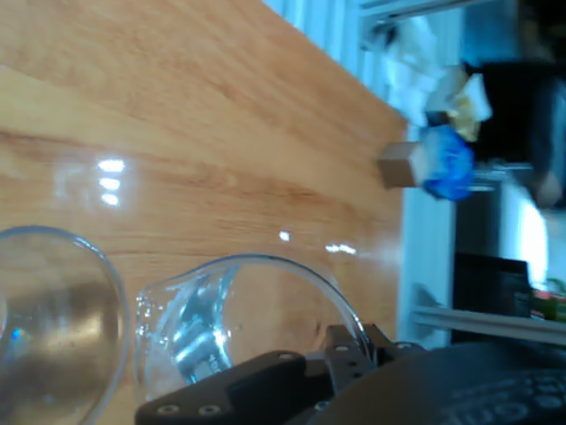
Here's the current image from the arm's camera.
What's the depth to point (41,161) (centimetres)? The estimated depth of point (41,161) from the camera is 33.8 centimetres.
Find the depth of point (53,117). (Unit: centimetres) The distance from the camera to point (53,117) is 34.4 centimetres.
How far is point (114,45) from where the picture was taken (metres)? The range from the camera to point (114,45) is 0.385 metres.
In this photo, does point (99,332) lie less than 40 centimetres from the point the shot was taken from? yep
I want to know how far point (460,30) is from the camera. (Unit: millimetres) Looking through the camera, point (460,30) is about 1090 millimetres away.
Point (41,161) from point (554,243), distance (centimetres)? The distance separating point (41,161) and point (554,243) is roughly 365.4 centimetres.
